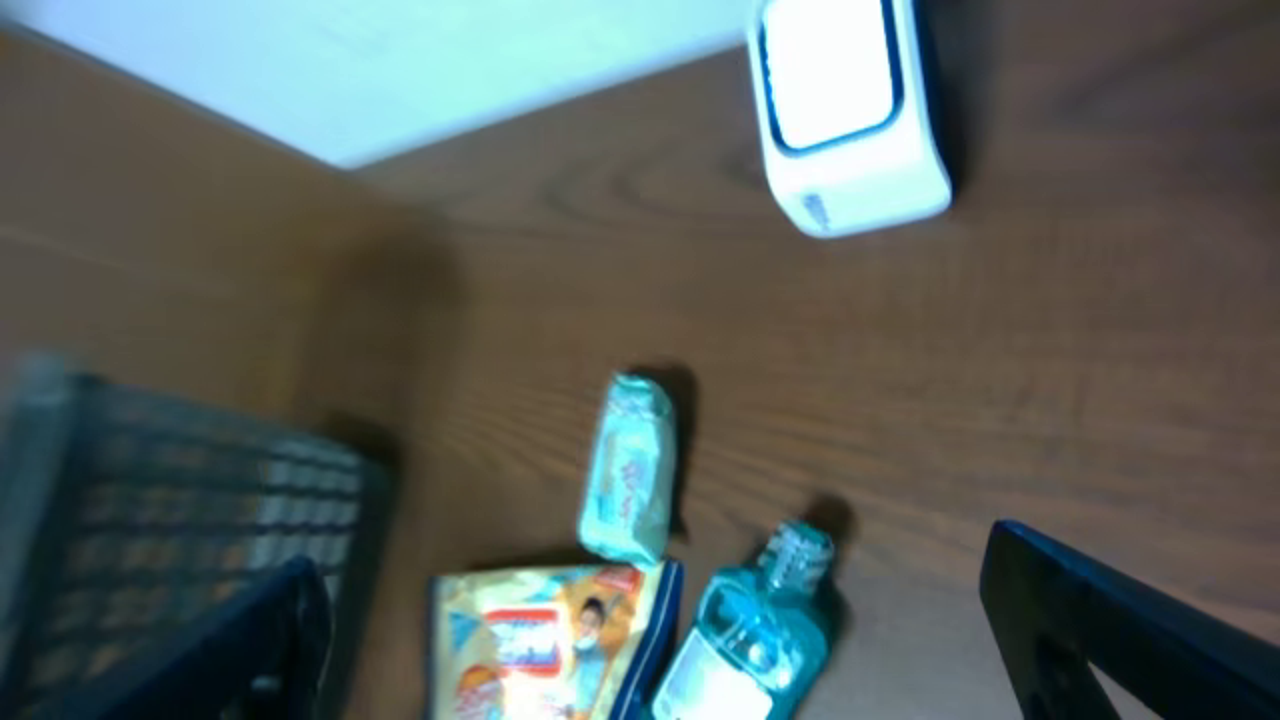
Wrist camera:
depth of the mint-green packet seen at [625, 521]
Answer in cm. approximately 40.5 centimeters
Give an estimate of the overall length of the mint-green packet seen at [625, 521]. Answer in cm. approximately 11.8 centimeters
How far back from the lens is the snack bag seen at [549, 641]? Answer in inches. approximately 16.4 inches
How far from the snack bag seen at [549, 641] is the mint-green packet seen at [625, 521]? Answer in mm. approximately 96 millimeters
